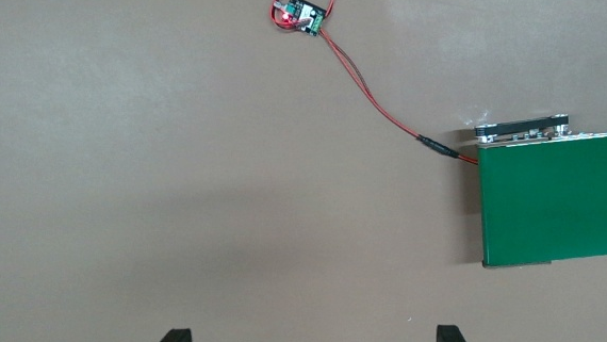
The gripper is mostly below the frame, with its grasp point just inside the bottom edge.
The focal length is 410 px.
up or down, end-effector frame, gripper line to the dark-green conveyor belt located at (580, 198), how far
In meters, please. A rough figure will do.
-> Up by 0.01 m
Ignoring left-right and up-down, how far ahead of the fingers along the approach axis is the dark-green conveyor belt located at (580, 198)?
A) 0.33 m
B) 0.16 m
-> A) 0.33 m
Side of the dark-green conveyor belt located at (580, 198) with respect to the end effector: left or right?
A) left
B) right
-> B) right
